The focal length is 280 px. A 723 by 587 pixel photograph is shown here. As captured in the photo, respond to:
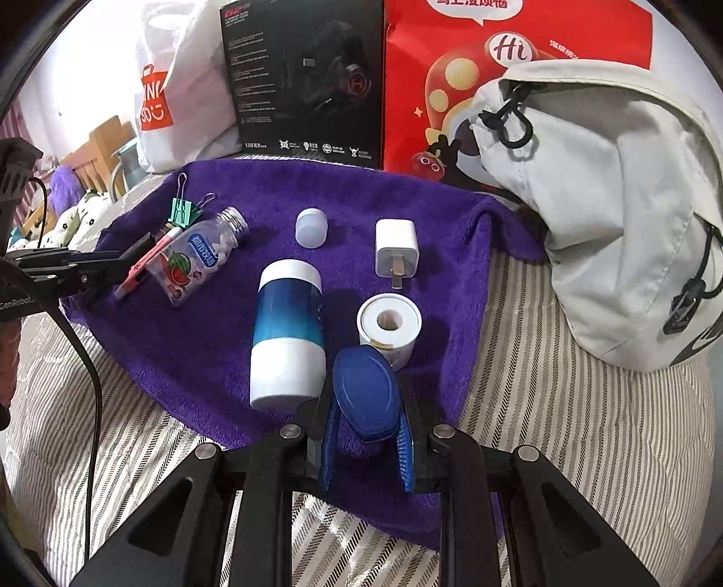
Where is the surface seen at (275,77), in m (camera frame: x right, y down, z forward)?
(-0.102, -0.258, 0.220)

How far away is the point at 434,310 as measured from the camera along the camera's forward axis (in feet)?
0.54

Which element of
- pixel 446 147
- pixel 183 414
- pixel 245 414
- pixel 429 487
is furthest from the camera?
pixel 446 147

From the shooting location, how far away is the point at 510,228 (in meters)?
0.18

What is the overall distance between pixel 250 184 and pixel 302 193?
63 mm

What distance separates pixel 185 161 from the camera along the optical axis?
304mm

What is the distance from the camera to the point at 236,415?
12.7cm

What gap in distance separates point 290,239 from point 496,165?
0.16 m

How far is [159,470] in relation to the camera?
108 mm

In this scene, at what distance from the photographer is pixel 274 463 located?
6.2cm

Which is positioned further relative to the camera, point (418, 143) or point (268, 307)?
point (418, 143)

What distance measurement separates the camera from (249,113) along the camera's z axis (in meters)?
0.27

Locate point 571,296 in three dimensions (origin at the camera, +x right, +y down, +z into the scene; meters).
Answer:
(0.135, -0.007, 0.147)

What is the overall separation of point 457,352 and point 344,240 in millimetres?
122

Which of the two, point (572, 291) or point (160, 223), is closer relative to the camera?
point (572, 291)

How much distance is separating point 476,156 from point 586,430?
0.23 meters

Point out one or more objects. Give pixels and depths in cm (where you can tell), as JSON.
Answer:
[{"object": "white tape roll", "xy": [389, 325], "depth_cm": 13.4}, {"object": "white charger plug", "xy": [396, 251], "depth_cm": 16.2}, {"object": "grey bag", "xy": [610, 203]}, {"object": "blue-and-white cylinder", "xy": [289, 334], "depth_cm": 11.7}, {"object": "small white USB light", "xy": [311, 228], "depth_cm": 18.5}]

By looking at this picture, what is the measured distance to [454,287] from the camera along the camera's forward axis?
175 millimetres
